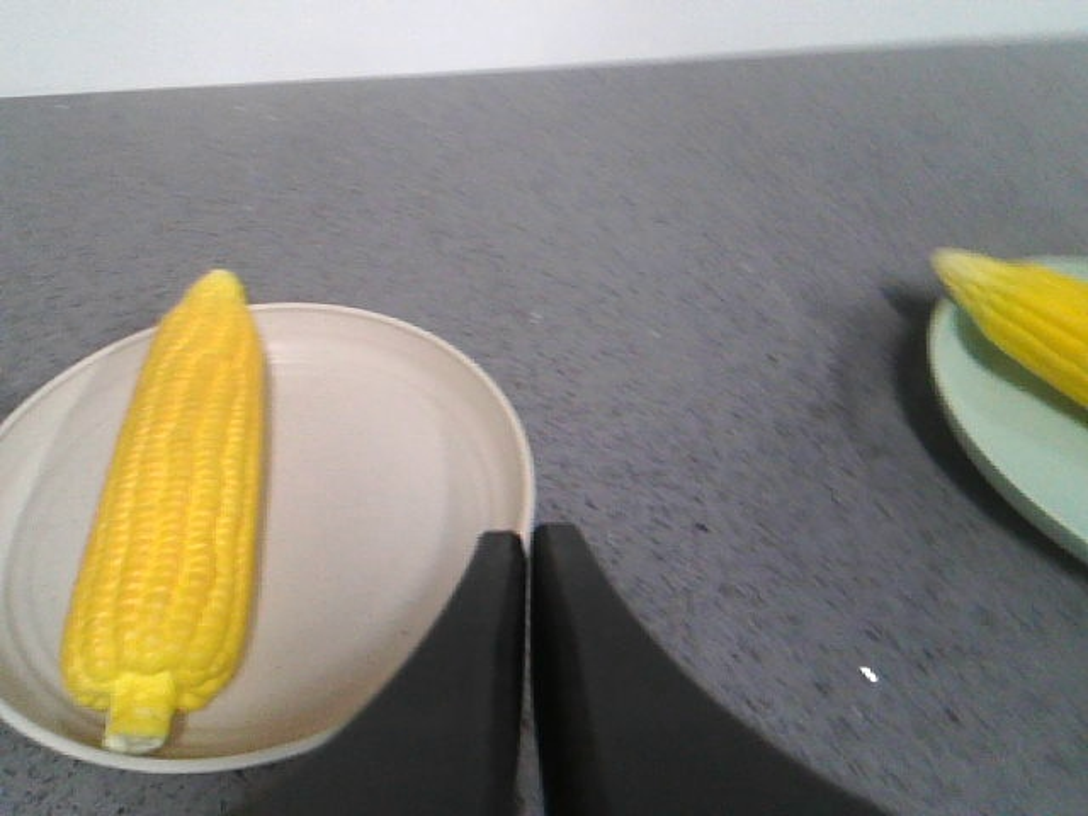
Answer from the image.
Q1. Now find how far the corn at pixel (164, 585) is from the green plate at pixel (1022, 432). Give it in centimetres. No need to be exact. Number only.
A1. 33

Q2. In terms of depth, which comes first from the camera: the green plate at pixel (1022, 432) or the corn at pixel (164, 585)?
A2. corn

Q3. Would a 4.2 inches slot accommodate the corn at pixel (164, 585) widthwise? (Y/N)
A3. Y

